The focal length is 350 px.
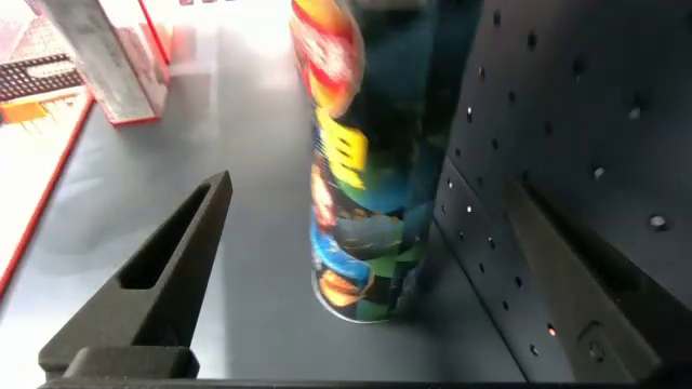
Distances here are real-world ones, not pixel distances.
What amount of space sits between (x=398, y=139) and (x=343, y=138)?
0.061 ft

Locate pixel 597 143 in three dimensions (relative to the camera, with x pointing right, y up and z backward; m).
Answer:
(0.087, 0.017, -0.122)

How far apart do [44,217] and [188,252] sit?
0.275m

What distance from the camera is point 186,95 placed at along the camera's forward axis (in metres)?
0.401

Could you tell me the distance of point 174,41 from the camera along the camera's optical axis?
1.633ft

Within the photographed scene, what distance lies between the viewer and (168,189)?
0.300m

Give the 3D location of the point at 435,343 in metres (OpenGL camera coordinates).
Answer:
(0.055, -0.093, -0.217)

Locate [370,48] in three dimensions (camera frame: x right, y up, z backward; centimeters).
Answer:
(0.7, 3.9, -9.6)

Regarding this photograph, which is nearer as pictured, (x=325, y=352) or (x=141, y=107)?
(x=325, y=352)

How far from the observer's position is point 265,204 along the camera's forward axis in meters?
0.291

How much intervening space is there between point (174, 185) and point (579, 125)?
29.2 centimetres

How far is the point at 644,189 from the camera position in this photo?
0.110 meters

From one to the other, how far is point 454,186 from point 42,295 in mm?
280

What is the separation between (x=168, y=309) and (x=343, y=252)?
9.6cm

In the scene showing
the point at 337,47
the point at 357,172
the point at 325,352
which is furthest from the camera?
the point at 325,352

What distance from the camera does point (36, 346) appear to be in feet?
0.701

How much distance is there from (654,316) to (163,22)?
57.5 centimetres

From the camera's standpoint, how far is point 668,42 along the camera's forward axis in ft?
0.315

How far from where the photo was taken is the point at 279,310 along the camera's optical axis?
23.1 cm

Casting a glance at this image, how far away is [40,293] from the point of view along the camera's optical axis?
236 millimetres

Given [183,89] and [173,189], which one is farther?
[183,89]

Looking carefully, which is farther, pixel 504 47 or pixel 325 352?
pixel 325 352

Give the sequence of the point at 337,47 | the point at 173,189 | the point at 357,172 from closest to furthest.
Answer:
the point at 337,47 → the point at 357,172 → the point at 173,189
